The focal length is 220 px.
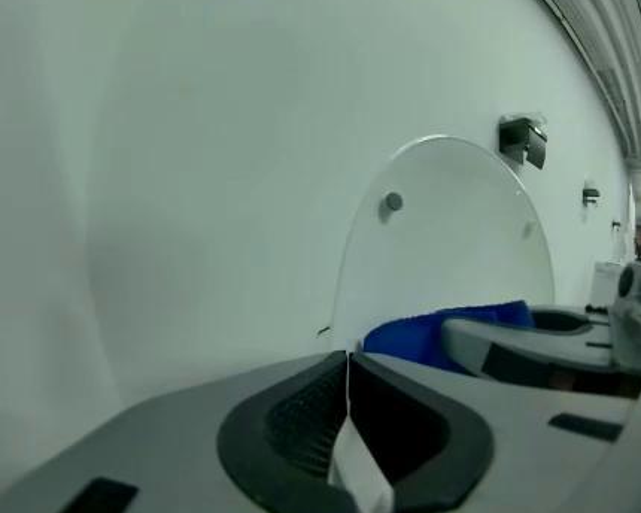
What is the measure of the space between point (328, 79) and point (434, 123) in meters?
0.297

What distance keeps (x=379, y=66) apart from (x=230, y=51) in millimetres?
339

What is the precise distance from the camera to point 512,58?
20.51 inches

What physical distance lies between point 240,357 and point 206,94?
54.0 cm

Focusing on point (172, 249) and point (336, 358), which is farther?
point (172, 249)

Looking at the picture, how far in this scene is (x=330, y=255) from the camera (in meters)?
0.477

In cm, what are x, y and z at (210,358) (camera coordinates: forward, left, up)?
(44.7, 23.8, -22.0)

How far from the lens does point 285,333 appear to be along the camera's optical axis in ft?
1.578

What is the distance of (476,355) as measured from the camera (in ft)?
0.354

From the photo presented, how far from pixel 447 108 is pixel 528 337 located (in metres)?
0.651

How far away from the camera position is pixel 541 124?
1.536 ft

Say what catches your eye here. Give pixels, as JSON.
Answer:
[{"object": "cloth", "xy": [403, 339]}, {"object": "lid", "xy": [443, 234]}]

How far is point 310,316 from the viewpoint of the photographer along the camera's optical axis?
489mm

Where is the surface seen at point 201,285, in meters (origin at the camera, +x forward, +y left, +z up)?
(0.420, 0.233, -0.058)

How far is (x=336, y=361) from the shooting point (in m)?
0.099

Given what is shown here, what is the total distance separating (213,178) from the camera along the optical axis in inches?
15.38

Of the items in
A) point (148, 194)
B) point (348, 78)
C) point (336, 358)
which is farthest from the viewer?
point (348, 78)

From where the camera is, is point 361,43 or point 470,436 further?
point 361,43
